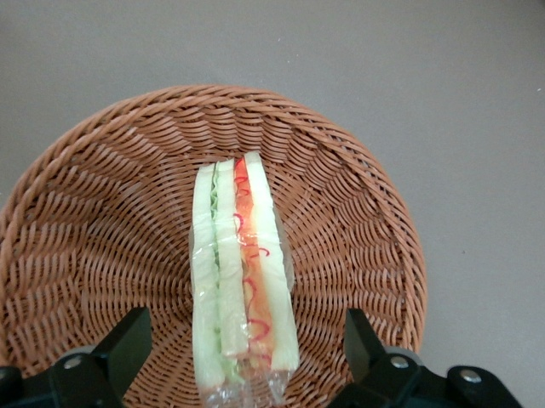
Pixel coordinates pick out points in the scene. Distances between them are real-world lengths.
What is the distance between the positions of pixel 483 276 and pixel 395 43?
0.22 m

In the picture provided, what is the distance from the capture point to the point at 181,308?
258mm

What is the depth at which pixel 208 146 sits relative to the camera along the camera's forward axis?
0.825 feet

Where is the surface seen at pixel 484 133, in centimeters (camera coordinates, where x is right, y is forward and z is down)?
(18.4, 28.9, -6.7)

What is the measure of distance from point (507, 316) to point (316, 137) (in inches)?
9.85

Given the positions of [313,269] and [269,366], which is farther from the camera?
[313,269]

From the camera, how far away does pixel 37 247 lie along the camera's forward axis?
224 millimetres

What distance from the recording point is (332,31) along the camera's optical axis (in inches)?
10.71

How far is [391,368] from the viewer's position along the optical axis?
0.10 meters

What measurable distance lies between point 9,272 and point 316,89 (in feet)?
0.84

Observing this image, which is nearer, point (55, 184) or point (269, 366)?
point (269, 366)

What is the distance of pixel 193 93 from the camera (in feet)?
0.69

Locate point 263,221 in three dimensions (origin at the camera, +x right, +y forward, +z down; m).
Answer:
(-0.006, 0.182, 0.007)

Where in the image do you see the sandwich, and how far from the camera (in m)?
(243,272), 0.166 m

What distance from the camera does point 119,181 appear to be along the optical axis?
24.7cm

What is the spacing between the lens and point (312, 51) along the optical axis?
0.890 feet

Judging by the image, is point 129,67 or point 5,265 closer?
point 5,265

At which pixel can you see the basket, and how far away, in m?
[102,229], 0.251 m

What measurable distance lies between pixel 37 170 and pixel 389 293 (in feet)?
0.82
